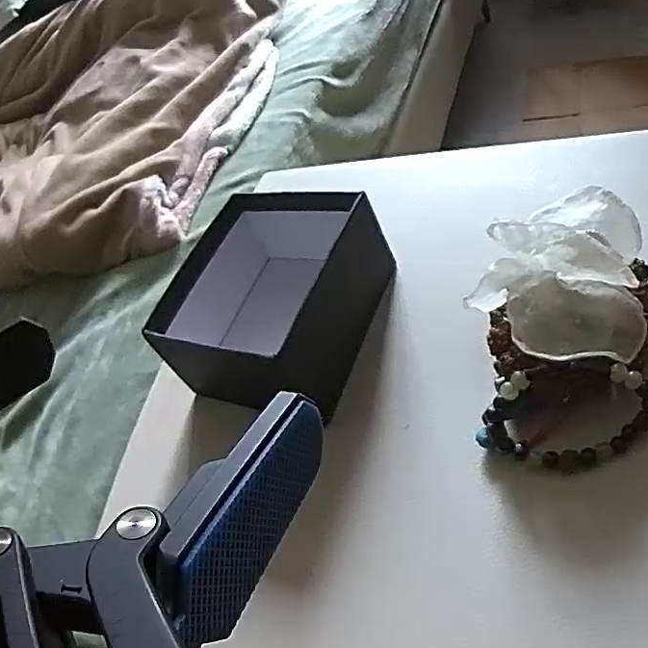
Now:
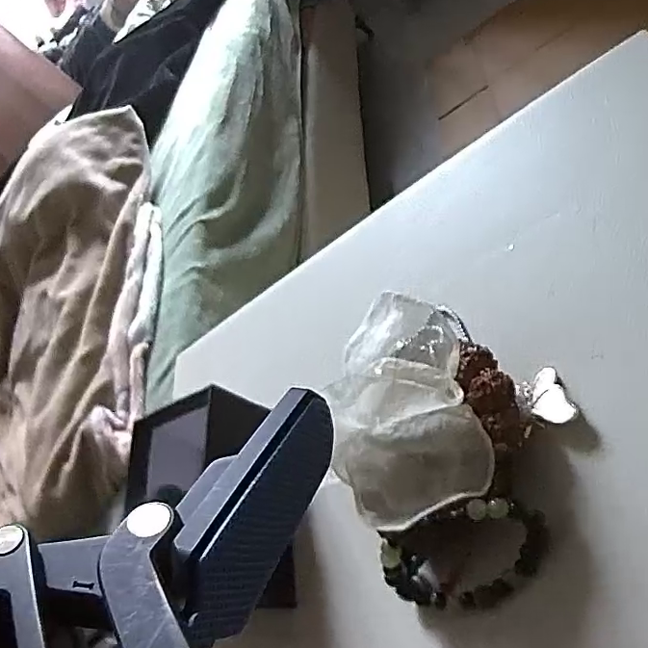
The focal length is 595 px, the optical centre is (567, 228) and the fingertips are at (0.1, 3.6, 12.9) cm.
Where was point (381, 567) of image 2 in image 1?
[490, 396]
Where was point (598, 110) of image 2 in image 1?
out of view
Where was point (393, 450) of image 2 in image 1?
[563, 298]
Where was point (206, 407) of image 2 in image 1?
[341, 211]
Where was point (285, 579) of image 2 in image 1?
[328, 396]
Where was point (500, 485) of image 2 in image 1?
[639, 363]
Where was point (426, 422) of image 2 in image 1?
[602, 289]
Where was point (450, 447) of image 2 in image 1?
[609, 317]
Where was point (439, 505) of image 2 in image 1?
[593, 354]
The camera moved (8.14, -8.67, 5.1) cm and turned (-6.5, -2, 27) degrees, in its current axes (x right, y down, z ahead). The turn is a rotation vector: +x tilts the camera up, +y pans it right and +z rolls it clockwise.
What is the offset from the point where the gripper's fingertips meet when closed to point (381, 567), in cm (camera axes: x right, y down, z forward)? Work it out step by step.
Same point in image 1: (490, 396)
Lens distortion: too large to triangulate
Depth by eye ≈ 23.3 cm
Right of the camera ≈ -8.6 cm
Down from the camera ≈ 15.7 cm
Offset = (right, down, depth) − fingertips = (-8.6, 15.7, 23.3) − (0.1, 3.6, 12.9) = (-8.7, 12.1, 10.4) cm
Between the fingers? no
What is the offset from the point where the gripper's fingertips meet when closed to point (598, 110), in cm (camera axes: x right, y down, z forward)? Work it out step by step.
Same point in image 1: out of view, so can't triangulate
Depth by eye ≈ 31.1 cm
Right of the camera = (x − centre x) × depth / focal length = (598 − 567) × 31.1 / 595 = 1.6 cm
Down from the camera = (y − centre y) × depth / focal length = (110 − 228) × 31.1 / 595 = -6.2 cm
Offset = (right, down, depth) − fingertips = (1.6, -6.2, 31.1) − (0.1, 3.6, 12.9) = (1.5, -9.8, 18.2) cm
Between the fingers? no
